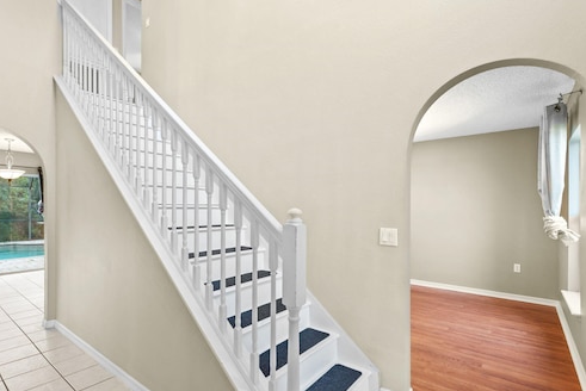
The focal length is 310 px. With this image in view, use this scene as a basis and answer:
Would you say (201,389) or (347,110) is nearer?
(201,389)

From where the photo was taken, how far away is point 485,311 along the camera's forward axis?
4.12m

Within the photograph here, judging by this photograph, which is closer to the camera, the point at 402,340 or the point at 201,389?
the point at 201,389

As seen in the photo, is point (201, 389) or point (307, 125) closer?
point (201, 389)

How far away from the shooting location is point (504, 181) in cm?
484

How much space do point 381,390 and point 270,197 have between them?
63.8 inches

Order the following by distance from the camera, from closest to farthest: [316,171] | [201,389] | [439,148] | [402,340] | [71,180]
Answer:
1. [201,389]
2. [402,340]
3. [316,171]
4. [71,180]
5. [439,148]

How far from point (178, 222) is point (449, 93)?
296cm

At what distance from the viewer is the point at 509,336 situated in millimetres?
3313

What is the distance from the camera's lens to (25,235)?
6560 millimetres

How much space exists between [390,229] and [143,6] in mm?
4143

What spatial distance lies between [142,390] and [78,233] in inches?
59.5

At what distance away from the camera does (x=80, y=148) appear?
8.96 feet

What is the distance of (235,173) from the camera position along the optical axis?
9.45 ft

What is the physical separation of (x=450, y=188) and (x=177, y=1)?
4.74 m

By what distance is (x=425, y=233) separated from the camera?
17.8ft

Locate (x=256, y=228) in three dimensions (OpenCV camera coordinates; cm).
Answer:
(-19, 16, 151)

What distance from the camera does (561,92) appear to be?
3356 millimetres

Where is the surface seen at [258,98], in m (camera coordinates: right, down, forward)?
(-0.31, -0.85, 2.75)

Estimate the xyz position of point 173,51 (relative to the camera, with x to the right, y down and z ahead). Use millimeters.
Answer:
(-1368, -1631, 3532)

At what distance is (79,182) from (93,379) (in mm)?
1637

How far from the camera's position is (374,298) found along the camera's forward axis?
213 centimetres

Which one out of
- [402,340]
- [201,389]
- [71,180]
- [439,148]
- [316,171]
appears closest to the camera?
[201,389]
